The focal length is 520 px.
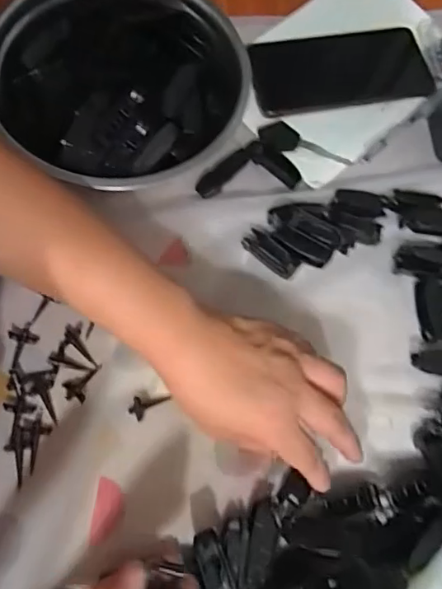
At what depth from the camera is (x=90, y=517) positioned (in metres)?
0.361

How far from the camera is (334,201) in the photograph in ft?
1.387

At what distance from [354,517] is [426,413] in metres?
0.091

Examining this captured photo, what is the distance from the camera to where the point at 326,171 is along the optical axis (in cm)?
43.7

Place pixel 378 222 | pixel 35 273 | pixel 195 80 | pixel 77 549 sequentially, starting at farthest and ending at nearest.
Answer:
pixel 378 222
pixel 195 80
pixel 77 549
pixel 35 273

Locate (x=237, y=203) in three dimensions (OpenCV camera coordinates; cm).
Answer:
(1.3, -7.5, 41.7)

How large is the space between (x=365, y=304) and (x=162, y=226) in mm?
171

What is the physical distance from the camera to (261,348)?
328mm

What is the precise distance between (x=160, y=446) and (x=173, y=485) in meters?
0.026

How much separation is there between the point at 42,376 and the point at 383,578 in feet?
0.827

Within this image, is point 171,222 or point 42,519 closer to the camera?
point 42,519

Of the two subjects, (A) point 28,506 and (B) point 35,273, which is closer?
(B) point 35,273

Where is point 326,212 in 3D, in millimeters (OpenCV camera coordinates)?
(85, -68, 419)

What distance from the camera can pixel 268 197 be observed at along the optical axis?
420 millimetres

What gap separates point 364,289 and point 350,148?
124 mm

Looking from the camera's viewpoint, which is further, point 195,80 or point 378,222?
point 378,222

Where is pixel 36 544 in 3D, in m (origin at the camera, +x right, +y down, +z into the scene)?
(-0.117, 0.154, 0.349)

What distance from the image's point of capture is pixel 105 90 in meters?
0.378

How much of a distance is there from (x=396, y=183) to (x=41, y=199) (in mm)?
293

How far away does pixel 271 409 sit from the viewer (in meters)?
0.315

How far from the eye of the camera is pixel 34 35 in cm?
39.2

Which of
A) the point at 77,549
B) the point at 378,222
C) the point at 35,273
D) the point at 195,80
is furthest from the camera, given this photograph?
the point at 378,222

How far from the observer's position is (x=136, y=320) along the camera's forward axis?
31.5 cm
